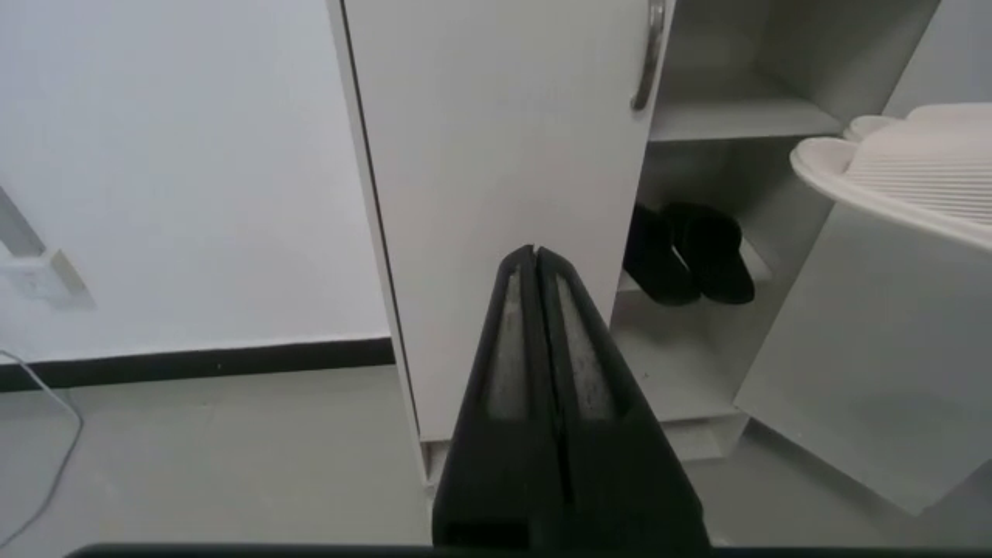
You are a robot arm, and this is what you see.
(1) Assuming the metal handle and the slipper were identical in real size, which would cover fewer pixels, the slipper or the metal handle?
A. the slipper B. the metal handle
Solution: A
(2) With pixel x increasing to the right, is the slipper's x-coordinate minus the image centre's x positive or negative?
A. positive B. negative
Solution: A
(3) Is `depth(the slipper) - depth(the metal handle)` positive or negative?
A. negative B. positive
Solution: B
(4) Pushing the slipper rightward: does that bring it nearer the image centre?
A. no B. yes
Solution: A
